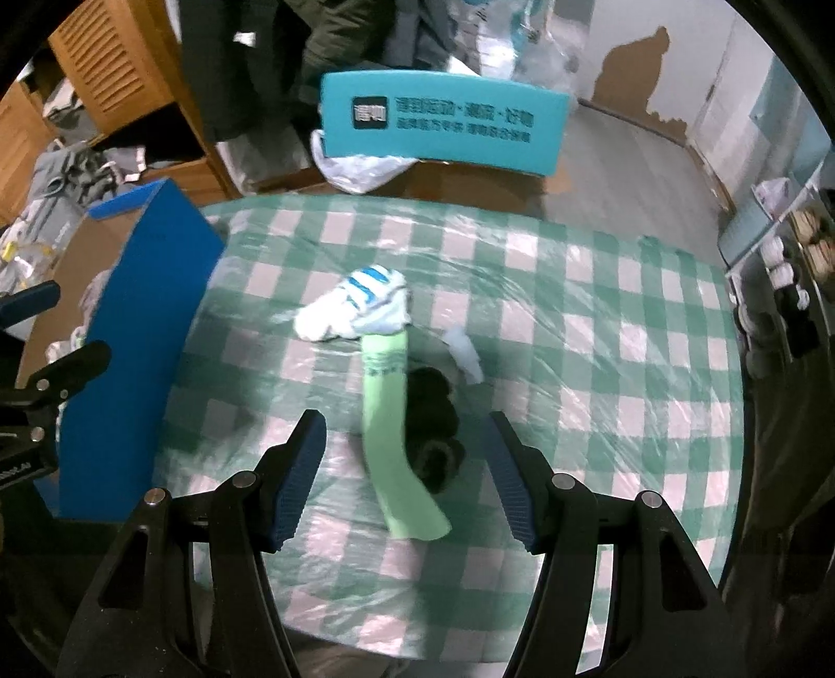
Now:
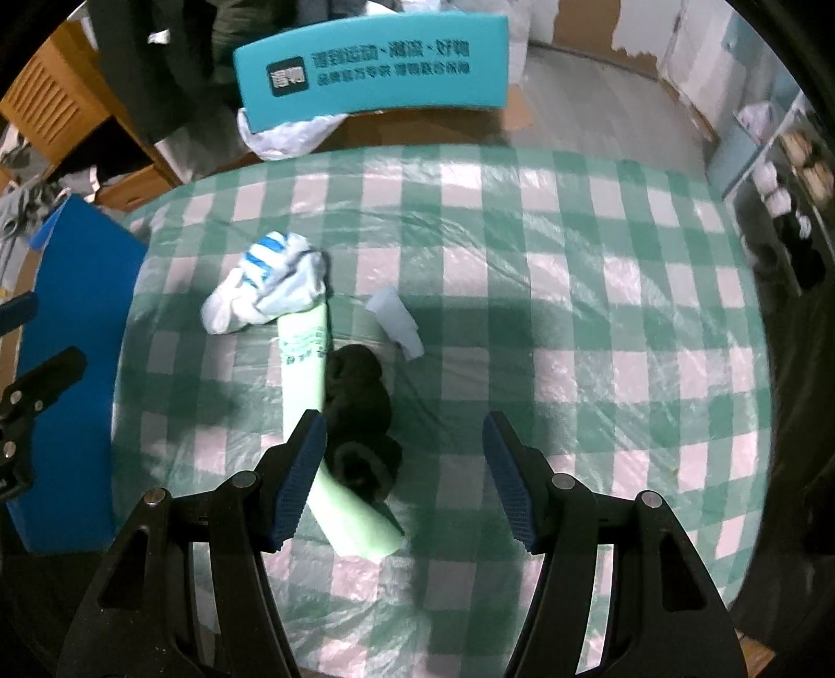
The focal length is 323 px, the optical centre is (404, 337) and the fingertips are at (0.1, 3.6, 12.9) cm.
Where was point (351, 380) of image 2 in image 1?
[429, 394]
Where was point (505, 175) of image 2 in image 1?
[556, 248]
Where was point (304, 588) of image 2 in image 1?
[355, 568]
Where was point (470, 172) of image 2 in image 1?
[529, 242]
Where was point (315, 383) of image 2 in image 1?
[399, 394]
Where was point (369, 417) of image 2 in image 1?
[441, 424]
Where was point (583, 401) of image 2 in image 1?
[594, 431]
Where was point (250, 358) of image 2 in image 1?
[330, 365]
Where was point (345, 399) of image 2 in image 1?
[425, 408]
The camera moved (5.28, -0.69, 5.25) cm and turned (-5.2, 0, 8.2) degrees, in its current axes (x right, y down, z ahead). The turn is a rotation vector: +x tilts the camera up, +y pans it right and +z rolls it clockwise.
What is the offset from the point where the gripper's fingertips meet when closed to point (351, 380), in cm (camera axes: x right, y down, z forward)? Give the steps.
In image 1: (429, 394)
Lens distortion: small
With the camera's turn undone = (429, 394) rotated by (5.2, 0, -8.2) degrees = (434, 360)
Shift in x = 434 - 351 = 83 px
Pixels from centre = 434 - 404 = 30 px
Depth = (focal length * move right - pixels from centre * move ahead) / shift = (323 * 5.28 - 30 * 5.25) / 83 = (1705.44 - 157.5) / 83 = 1547.94 / 83 = 18.6 cm
Right of the camera = (x - centre x) * depth / focal length = (351 - 404) * 18.6 / 323 = -3.1 cm
Down from the camera = (y - centre y) * depth / focal length = (380 - 337) * 18.6 / 323 = 2.5 cm
Offset = (right, down, depth) - fingertips = (-3.1, 2.5, 18.6) - (0.1, 3.6, 12.9) = (-3.2, -1.1, 5.7) cm
Would the fingertips close on that exact spot? no
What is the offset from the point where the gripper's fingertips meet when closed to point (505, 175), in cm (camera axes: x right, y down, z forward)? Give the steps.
In image 1: (556, 248)
Lens distortion: too large to triangulate
Depth by eye ≈ 21.4 cm
Right of the camera ≈ 7.7 cm
Down from the camera ≈ -12.3 cm
Offset = (right, down, depth) - fingertips = (7.7, -12.3, 21.4) - (0.1, 3.6, 12.9) = (7.6, -15.9, 8.5) cm
Would the fingertips close on that exact spot? no
